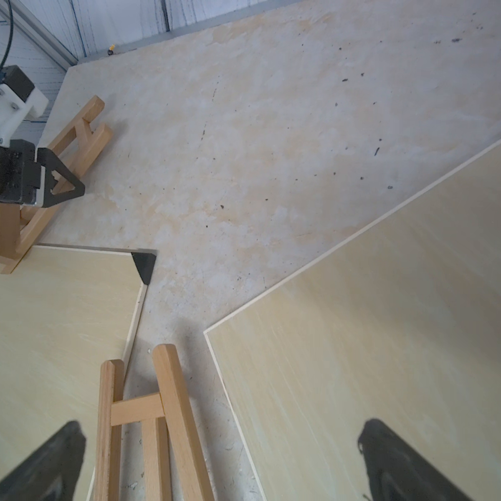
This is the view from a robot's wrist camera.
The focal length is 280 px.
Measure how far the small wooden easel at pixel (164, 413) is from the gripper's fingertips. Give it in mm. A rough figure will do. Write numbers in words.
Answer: One hundred fifty-eight millimetres.
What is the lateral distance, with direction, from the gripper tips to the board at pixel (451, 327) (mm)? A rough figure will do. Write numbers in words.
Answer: One hundred forty-four millimetres right.
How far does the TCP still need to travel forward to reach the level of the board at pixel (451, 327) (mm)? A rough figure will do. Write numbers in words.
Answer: Eighty-three millimetres.
